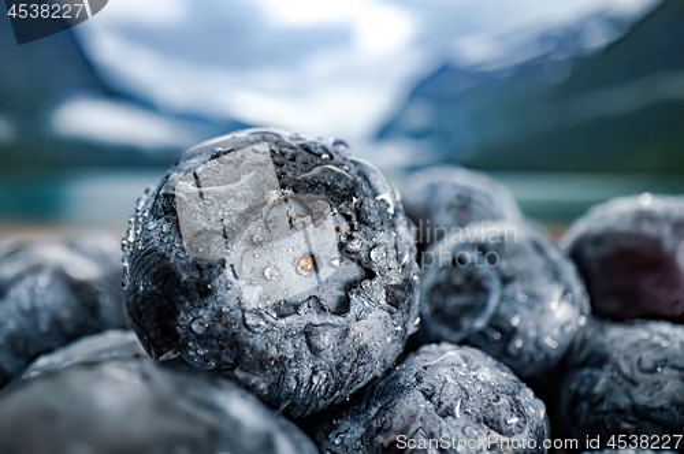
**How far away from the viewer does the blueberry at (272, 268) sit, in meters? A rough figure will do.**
0.03 meters

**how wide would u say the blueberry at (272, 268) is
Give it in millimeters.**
15 millimeters

